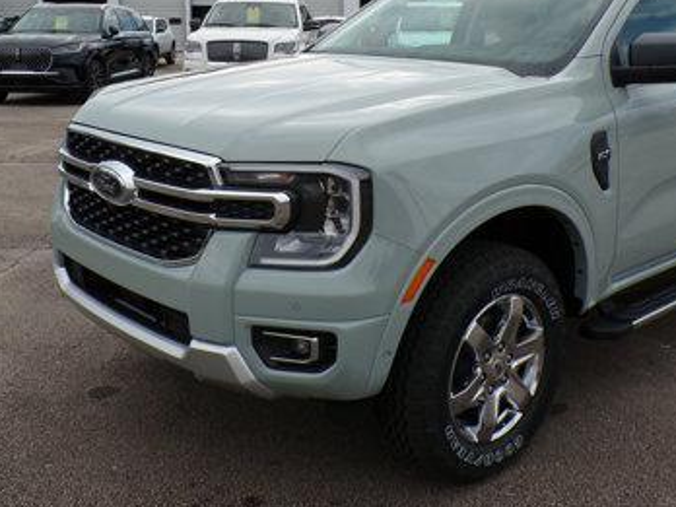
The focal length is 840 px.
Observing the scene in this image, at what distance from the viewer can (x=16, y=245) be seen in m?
6.02

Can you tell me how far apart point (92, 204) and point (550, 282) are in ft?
5.55

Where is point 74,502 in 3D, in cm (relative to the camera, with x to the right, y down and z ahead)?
(-86, 81, 292)

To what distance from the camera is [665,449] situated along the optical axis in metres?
3.16

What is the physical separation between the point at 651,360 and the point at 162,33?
23068 mm

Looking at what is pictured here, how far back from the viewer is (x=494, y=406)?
291 cm

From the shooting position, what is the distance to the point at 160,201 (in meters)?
2.68

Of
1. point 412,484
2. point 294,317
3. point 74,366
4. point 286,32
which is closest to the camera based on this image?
point 294,317

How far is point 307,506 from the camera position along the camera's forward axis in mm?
2870

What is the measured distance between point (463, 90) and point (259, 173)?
0.86 m

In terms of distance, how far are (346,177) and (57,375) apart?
2115mm

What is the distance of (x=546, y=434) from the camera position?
10.8 feet

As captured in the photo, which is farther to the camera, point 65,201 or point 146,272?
point 65,201

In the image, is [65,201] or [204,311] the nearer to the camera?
[204,311]

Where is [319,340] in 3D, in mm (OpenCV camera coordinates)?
(-51, 249, 2461)

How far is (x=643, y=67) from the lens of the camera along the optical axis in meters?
3.03

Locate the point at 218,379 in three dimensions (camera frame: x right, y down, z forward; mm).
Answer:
(-354, 373, 2578)

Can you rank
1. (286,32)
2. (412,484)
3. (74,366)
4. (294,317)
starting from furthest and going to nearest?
(286,32), (74,366), (412,484), (294,317)

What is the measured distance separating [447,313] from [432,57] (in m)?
1.40

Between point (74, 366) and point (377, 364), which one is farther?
point (74, 366)

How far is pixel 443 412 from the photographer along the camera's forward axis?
2709mm

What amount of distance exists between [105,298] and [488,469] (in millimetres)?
1473

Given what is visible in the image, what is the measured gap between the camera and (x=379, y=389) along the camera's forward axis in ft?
8.45
